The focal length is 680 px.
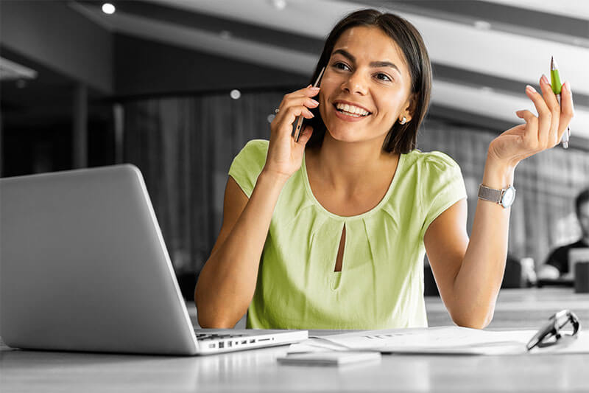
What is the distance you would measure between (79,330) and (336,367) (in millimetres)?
334

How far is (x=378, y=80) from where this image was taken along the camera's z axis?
56.1 inches

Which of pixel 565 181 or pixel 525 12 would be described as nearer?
pixel 525 12

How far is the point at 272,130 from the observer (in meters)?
1.32

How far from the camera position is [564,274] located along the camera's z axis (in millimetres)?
6996

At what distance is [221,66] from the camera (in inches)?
302

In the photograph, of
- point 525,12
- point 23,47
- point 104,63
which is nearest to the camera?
point 525,12

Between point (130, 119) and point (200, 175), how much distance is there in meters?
1.07

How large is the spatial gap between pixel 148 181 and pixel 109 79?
123 centimetres

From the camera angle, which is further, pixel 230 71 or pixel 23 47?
pixel 230 71

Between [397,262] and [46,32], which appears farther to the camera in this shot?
[46,32]

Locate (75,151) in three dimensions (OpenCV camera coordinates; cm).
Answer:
(-226, -46, 704)

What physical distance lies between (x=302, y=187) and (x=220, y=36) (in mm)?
5670

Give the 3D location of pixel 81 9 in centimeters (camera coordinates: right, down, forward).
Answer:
(-218, -190, 695)

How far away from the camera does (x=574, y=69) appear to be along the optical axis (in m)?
6.04

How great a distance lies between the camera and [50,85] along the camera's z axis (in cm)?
730

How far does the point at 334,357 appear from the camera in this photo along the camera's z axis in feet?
2.05

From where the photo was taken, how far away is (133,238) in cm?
67

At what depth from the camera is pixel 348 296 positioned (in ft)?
4.45

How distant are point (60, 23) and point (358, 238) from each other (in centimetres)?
592

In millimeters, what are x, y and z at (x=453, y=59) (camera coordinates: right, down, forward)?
(1513, -1299, 6461)

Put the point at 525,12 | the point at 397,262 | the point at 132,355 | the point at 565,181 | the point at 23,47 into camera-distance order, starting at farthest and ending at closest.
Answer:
the point at 565,181
the point at 23,47
the point at 525,12
the point at 397,262
the point at 132,355

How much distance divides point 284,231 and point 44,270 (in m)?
0.70
